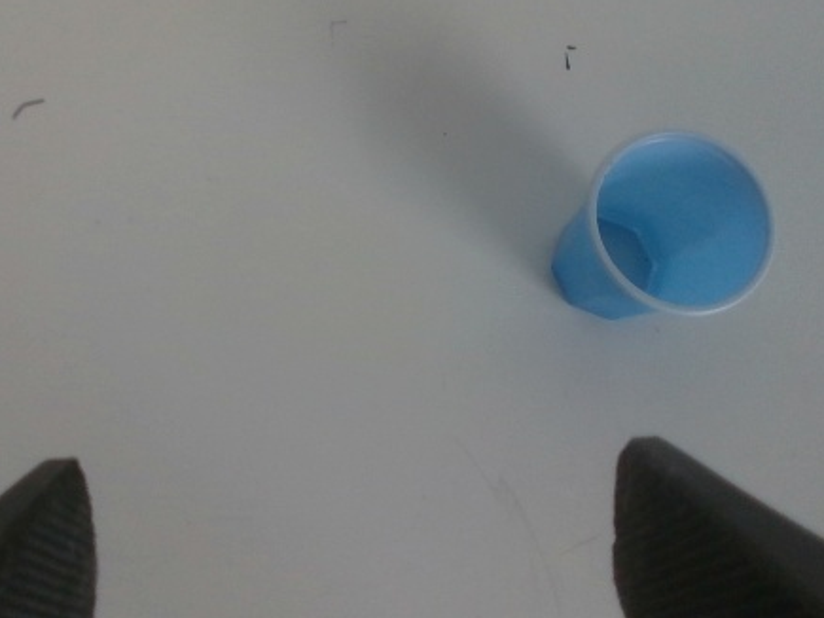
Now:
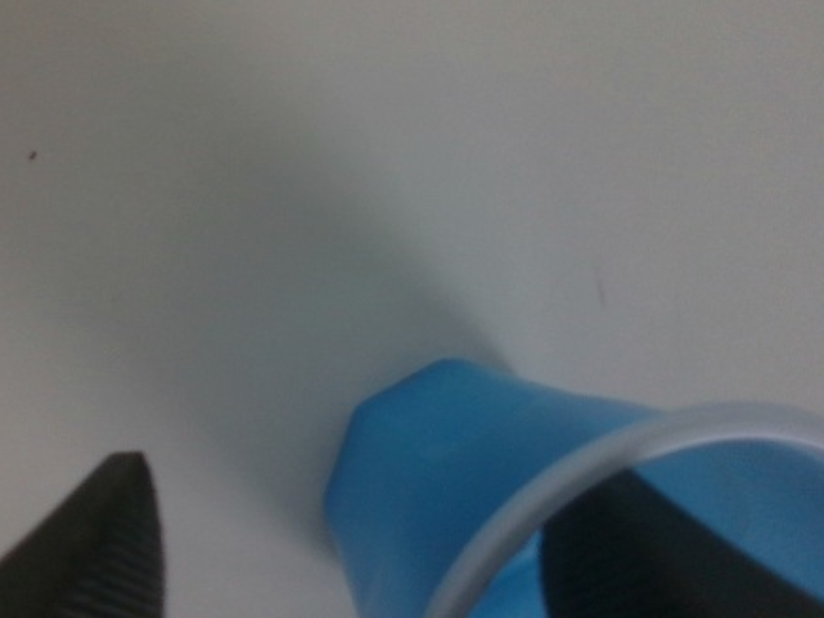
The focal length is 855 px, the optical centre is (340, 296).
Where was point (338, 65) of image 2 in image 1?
[557, 129]
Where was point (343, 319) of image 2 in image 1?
[563, 221]
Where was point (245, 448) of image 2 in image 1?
[526, 267]
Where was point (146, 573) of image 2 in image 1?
on the gripper
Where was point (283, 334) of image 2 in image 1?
[539, 225]
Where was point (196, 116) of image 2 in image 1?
[505, 146]
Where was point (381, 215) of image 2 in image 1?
[577, 183]
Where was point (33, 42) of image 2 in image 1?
[450, 121]
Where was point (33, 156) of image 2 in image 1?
[449, 157]
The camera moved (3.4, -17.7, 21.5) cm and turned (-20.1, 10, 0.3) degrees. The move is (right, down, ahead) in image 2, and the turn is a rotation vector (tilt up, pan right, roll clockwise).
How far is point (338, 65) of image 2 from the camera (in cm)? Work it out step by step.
Same point in image 1: (557, 129)
Lens distortion: small
Corrected for the turn = (557, 129) rotated by (20.1, -10, -0.3) degrees = (420, -211)
Parallax in y = -211 − 65 = -276 px
Pixels from centre = -211 − 296 = -507 px
Depth = (focal length × move down − pixels from centre × move ahead) ÷ parallax = (855 × (-17.7) − (-507) × 21.5) ÷ (-276) = (-15133.5 − (-10900.5)) ÷ (-276) = -4233 ÷ (-276) = 15.3 cm
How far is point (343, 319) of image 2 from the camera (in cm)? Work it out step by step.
Same point in image 1: (563, 221)
Lens distortion: small
Corrected for the turn = (563, 221) rotated by (20.1, -10, -0.3) degrees = (420, -99)
Parallax in y = -99 − 319 = -418 px
Pixels from centre = -99 − 296 = -395 px
Depth = (focal length × move down − pixels from centre × move ahead) ÷ parallax = (855 × (-17.7) − (-395) × 21.5) ÷ (-418) = (-15133.5 − (-8492.5)) ÷ (-418) = -6641 ÷ (-418) = 15.9 cm
